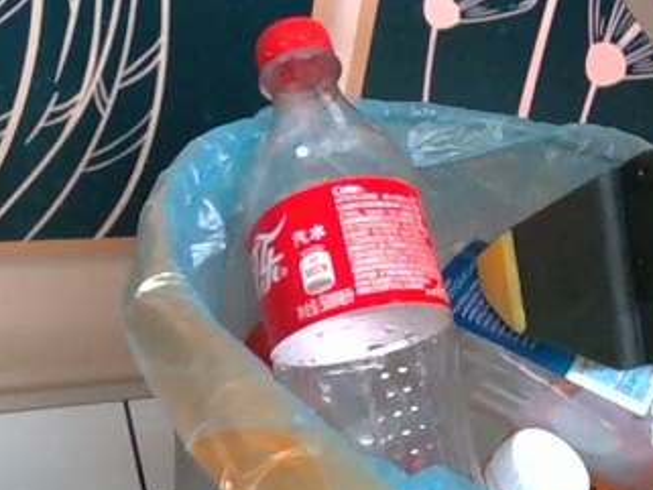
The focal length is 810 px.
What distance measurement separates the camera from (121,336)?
0.601 m

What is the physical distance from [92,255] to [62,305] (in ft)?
0.154

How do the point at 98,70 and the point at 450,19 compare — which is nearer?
the point at 98,70

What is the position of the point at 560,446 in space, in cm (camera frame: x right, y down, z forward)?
(8.5, 7.3, 28.5)

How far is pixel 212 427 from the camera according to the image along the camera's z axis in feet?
0.568

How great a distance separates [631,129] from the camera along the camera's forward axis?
65.7 centimetres

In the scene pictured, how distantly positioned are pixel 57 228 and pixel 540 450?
37.2cm

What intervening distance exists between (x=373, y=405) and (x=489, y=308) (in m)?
0.064

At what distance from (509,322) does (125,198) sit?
341 millimetres

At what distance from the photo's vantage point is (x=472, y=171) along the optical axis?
0.381 meters

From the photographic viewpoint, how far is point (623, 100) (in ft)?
2.099

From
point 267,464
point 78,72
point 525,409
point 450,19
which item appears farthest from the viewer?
point 450,19

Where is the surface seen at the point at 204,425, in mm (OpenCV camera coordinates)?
(-27, 40, 175)

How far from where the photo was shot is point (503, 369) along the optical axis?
29.5cm

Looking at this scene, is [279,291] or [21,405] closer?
[279,291]

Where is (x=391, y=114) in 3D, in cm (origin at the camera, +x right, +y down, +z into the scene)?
(2.9, -5.8, 36.9)

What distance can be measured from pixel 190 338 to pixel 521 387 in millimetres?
149

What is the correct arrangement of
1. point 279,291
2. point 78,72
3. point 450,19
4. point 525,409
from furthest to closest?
point 450,19 → point 78,72 → point 525,409 → point 279,291

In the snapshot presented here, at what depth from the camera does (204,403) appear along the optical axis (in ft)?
0.586

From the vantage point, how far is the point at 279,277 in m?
0.266

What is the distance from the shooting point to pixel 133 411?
570mm

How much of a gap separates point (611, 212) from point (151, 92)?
346mm

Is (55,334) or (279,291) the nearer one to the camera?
(279,291)
